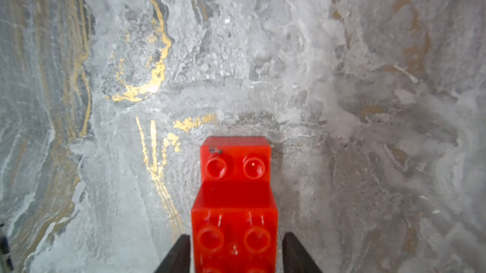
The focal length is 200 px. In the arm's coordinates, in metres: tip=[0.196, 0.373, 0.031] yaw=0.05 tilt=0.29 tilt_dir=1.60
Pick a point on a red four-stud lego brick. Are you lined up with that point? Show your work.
Red four-stud lego brick: at (235, 214)
Going straight down, the gripper lands at: (240, 245)
Error right in the image ≈ -0.003 m
Error up in the image ≈ 0.025 m
Image right, in the arm's axes = (cos(yaw), sin(yaw)) = (cos(0.05), sin(0.05)) = (0.999, 0.050)
Image up, in the arm's axes = (-sin(yaw), cos(yaw)) = (-0.050, 0.999)
Move = error right * image right + error up * image up = -0.003 * (0.999, 0.050) + 0.025 * (-0.050, 0.999) = (-0.004, 0.025) m
Goal = tip + move = (0.196, 0.373) + (-0.004, 0.025) = (0.192, 0.398) m
Length of the move = sqrt((-0.004)^2 + 0.025^2) = 0.025 m
Lined up (within 0.02 m)? 0.025 >= 0.02, so no
